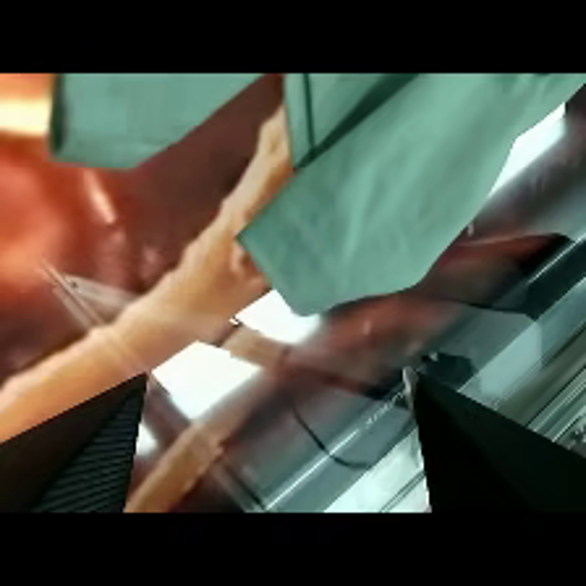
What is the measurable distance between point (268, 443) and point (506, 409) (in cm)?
18.7

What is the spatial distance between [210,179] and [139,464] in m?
0.106

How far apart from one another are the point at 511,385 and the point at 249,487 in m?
0.190

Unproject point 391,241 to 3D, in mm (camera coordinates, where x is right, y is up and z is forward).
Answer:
(47, 25, 251)

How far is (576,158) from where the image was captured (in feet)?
1.042

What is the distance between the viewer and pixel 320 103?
0.672 ft

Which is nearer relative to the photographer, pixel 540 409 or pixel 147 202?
pixel 147 202

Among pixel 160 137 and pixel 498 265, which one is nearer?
pixel 160 137

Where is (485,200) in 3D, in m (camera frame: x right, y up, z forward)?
(0.093, 0.045, 0.276)

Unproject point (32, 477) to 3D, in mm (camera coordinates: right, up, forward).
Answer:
(-30, -22, 78)

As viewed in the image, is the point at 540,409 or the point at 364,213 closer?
the point at 364,213

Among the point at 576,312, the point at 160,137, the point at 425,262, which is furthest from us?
the point at 576,312

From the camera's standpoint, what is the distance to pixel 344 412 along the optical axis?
0.292m

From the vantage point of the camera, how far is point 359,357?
0.283 meters

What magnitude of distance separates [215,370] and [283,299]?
0.119 ft

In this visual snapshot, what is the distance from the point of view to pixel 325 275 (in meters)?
0.240

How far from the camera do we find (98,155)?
0.559ft

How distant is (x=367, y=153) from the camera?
8.81 inches

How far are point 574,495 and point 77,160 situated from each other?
0.142 metres

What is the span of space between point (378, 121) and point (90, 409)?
0.526 ft

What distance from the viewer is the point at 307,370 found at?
0.867 feet

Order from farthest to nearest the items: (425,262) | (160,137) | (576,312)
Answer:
(576,312) → (425,262) → (160,137)

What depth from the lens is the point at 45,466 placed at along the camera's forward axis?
3.17 inches
